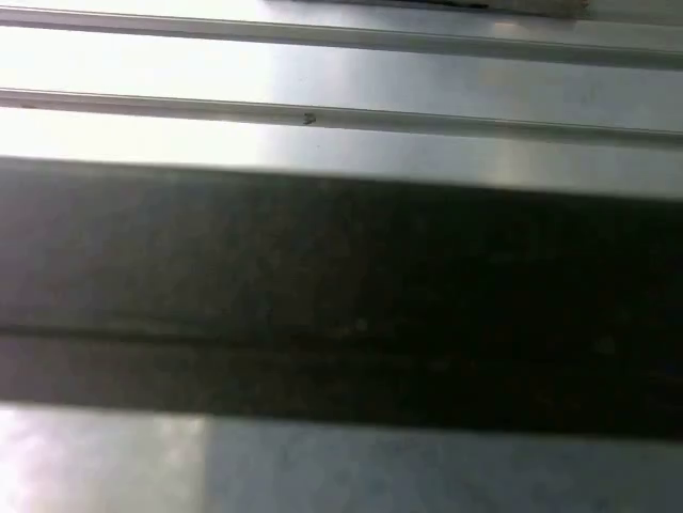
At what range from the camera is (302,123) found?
20.6 cm

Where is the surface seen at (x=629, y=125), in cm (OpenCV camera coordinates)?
(13.8, -6.4, 19.9)

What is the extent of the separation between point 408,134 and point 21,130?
0.18m

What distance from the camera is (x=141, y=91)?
7.78 inches

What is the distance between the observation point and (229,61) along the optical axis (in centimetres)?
20.0

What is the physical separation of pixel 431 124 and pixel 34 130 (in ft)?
0.61

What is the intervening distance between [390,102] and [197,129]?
91mm

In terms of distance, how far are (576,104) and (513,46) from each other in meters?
0.04

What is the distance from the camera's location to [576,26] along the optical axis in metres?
0.20

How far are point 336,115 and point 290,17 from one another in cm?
5.2

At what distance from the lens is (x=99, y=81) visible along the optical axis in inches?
7.78

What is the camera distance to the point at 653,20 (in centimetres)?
20.3

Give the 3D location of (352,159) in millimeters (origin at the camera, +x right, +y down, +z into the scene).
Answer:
(6, -47, 198)

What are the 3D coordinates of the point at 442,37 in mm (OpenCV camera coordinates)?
(49, -107, 201)

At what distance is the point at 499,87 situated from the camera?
20.0 centimetres

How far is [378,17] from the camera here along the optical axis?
0.20 m

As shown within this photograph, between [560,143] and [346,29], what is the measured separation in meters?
0.12

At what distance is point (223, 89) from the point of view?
0.20m
